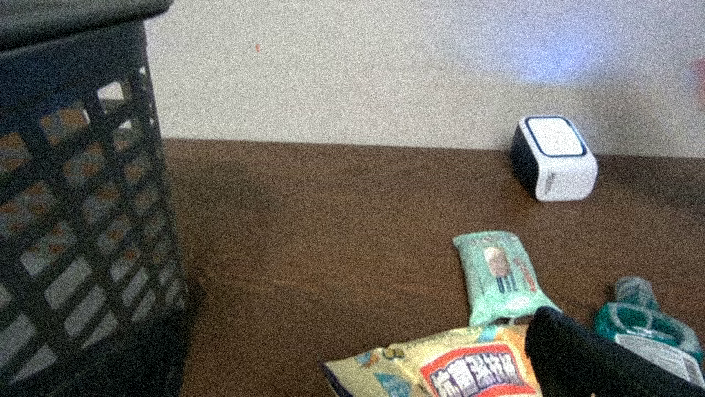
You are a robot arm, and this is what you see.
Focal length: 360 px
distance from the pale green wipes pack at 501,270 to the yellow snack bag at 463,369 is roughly 12.7 cm
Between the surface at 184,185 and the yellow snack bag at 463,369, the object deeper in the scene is the surface at 184,185.
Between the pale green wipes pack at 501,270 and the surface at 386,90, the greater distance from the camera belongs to the surface at 386,90.
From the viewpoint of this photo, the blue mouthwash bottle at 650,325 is 31.3 cm away.
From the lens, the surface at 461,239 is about 42.4 cm away.
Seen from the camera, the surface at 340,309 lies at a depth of 36.1 cm.
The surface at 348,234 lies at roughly 45.3 cm from the camera.
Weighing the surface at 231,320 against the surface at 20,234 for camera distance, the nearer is the surface at 20,234.
